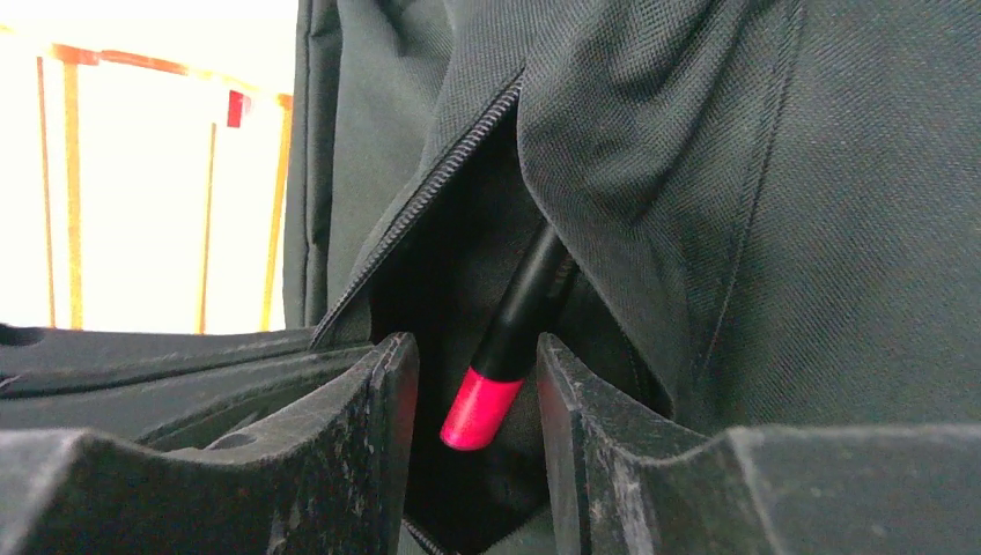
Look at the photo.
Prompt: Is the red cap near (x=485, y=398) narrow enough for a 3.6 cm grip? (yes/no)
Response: Yes.

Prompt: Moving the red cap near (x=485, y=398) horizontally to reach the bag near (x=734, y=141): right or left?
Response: right

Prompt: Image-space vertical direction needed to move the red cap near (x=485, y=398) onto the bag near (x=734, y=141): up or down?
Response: up

